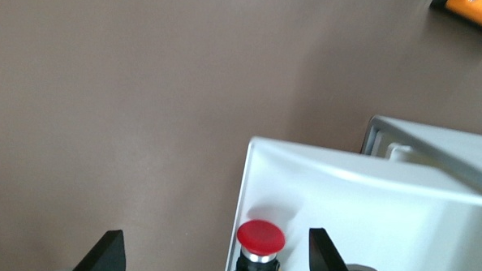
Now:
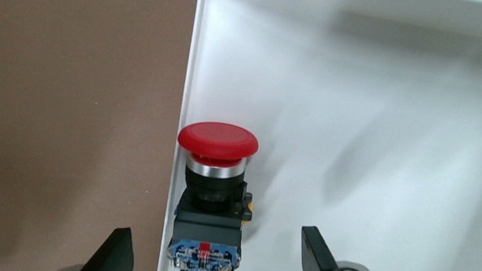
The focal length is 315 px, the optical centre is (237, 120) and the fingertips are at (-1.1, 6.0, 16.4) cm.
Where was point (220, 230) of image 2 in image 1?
out of view
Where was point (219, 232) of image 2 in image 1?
out of view
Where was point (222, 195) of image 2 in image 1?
[264, 270]
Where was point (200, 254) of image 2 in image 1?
out of view
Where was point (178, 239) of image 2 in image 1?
out of view
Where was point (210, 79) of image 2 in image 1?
[254, 193]
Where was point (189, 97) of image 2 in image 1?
[240, 206]
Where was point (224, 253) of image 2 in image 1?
out of view
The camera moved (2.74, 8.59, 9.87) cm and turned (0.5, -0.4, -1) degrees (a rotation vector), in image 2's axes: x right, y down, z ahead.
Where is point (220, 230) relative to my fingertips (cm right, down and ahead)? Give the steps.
Same point in image 1: out of view, so can't triangulate
Depth by eye ≈ 14.9 cm
Right of the camera = (x − centre x) × depth ÷ focal length = (220 − 237) × 14.9 ÷ 315 = -0.8 cm
Down from the camera = (y − centre y) × depth ÷ focal length = (230 − 120) × 14.9 ÷ 315 = 5.2 cm
Offset = (right, down, depth) − fingertips = (-0.8, 5.2, 14.9) − (-1.1, 6.0, 16.4) = (0.3, -0.8, -1.5) cm
Between the fingers? yes
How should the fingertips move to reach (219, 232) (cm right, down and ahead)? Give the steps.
Same point in image 1: out of view, so can't triangulate
Depth by eye ≈ 14.9 cm
Right of the camera = (x − centre x) × depth ÷ focal length = (219 − 237) × 14.9 ÷ 315 = -0.9 cm
Down from the camera = (y − centre y) × depth ÷ focal length = (232 − 120) × 14.9 ÷ 315 = 5.3 cm
Offset = (right, down, depth) − fingertips = (-0.9, 5.3, 14.9) − (-1.1, 6.0, 16.4) = (0.2, -0.7, -1.5) cm
Between the fingers? yes
